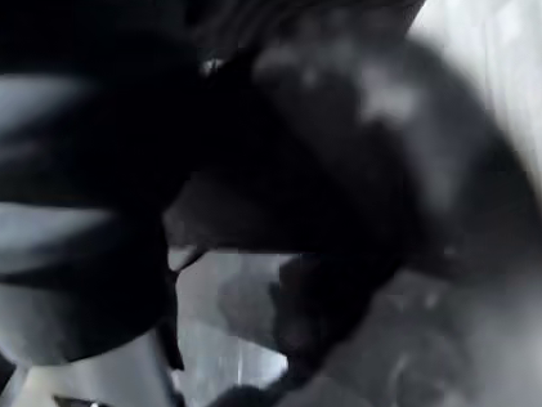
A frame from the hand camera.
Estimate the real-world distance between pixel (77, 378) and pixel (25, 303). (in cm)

roughly 2.0cm

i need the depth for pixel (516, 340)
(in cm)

roughly 8.6cm

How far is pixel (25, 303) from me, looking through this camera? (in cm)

roughly 5.4cm

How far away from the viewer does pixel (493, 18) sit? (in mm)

roughly 787mm

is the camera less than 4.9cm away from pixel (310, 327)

no

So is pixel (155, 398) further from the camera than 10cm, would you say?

no

